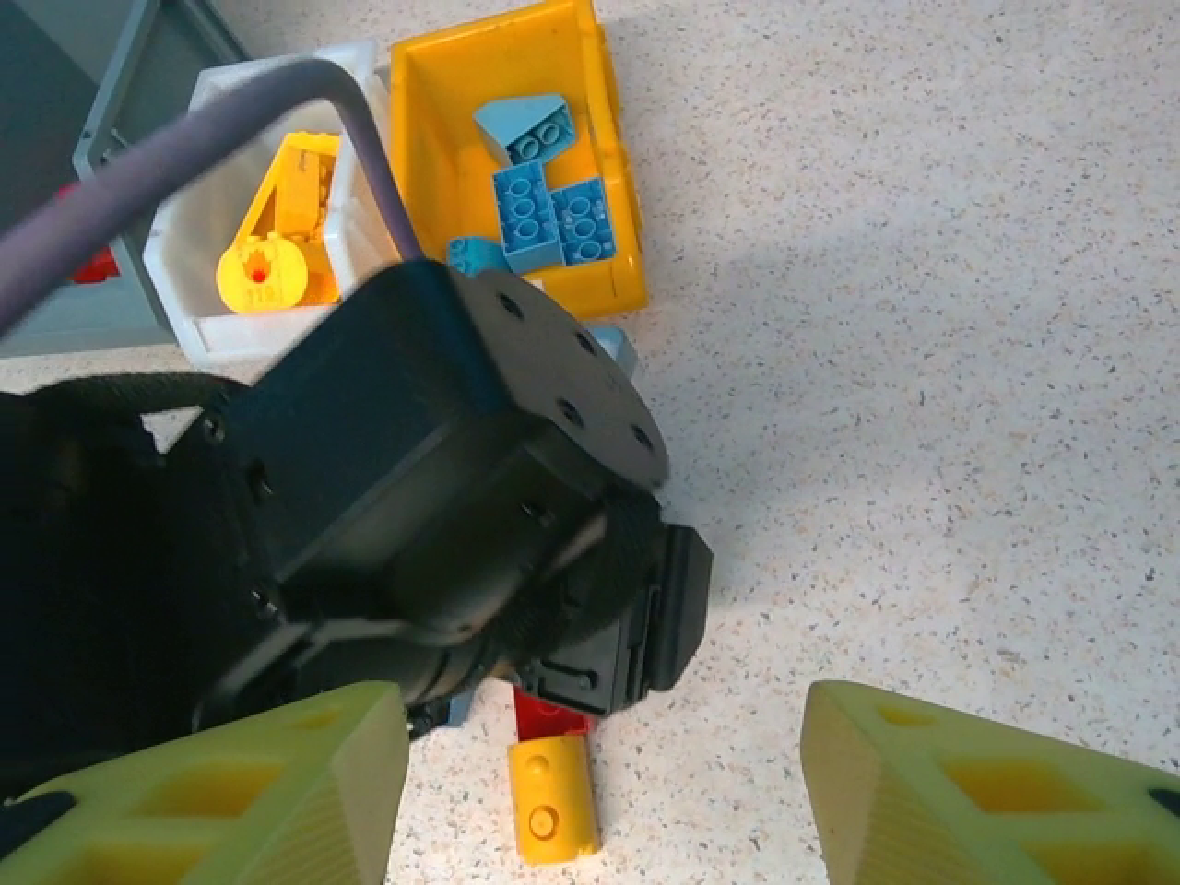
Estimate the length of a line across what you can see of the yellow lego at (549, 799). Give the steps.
Real span ~ 3.3 cm
Opposite edges: (514, 804), (593, 795)
Apparent span = sqrt((593 - 514)**2 + (804 - 795)**2) = 80 px
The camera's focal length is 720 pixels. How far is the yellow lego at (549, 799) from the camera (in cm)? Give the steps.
Depth = focal length * real span / apparent span = 720 * 3.3 / 80 = 29.7 cm
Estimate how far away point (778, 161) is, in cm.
42.3
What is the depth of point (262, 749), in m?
0.071
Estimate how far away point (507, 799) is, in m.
0.325
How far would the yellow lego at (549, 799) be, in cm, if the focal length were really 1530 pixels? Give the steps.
Depth = focal length * real span / apparent span = 1530 * 3.3 / 80 = 63.1 cm
